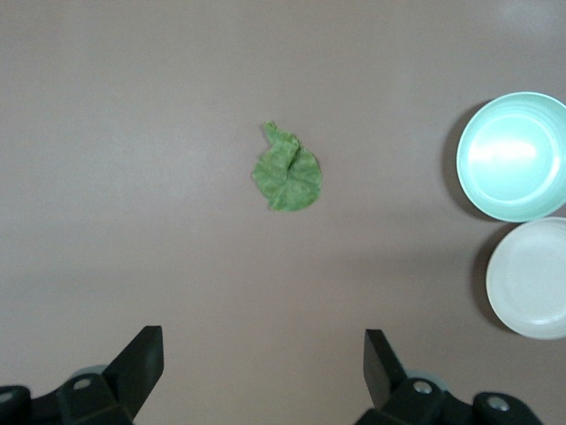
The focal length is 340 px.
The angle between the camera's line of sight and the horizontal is 85°.
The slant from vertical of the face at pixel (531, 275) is 87°.
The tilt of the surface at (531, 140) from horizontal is 0°.
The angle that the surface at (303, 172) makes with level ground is 13°.
